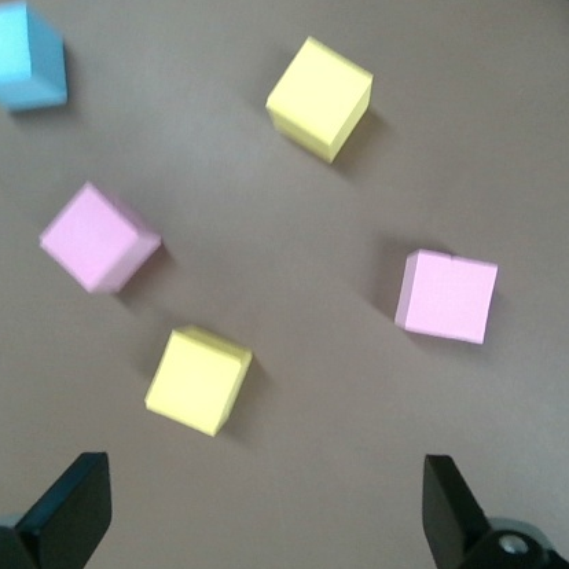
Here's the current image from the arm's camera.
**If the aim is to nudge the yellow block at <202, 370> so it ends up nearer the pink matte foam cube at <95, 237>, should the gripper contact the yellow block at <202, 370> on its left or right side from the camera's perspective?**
right

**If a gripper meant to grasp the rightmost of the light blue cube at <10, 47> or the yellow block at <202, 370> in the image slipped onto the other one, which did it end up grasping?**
the light blue cube

